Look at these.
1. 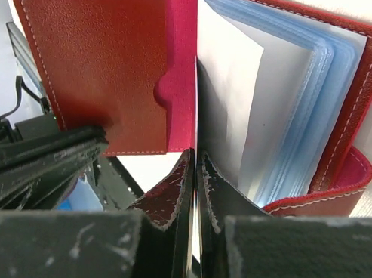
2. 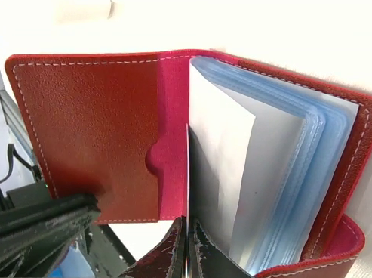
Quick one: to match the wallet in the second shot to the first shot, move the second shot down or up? up
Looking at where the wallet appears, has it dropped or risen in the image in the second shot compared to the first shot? dropped
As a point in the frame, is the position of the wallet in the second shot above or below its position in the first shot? below
